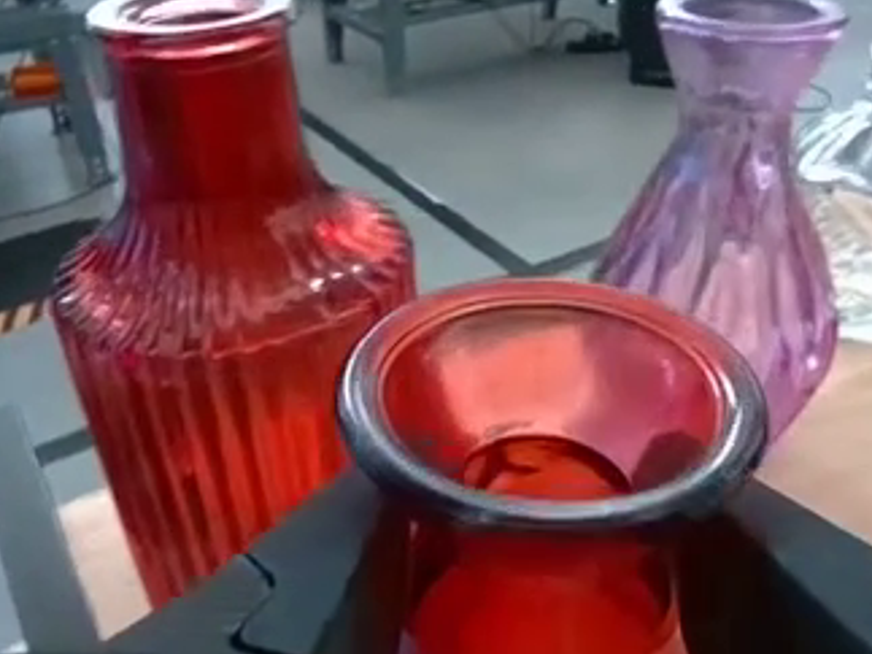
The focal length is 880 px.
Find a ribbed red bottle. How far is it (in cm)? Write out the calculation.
Position in the image: (217, 277)
Endpoints: (56, 329), (393, 213)
Size in pixels = √((393 − 56)² + (329 − 213)²) = 356 px
Actual size ≈ 5.8 cm
Distance from the camera = focal length × actual size ÷ size in pixels = 880 × 5.8 ÷ 356 = 14.3 cm
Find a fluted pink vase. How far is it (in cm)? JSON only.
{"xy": [735, 195], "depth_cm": 18.3}
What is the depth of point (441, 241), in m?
2.394
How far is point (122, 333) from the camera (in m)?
0.132
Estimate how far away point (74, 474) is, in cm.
164.5
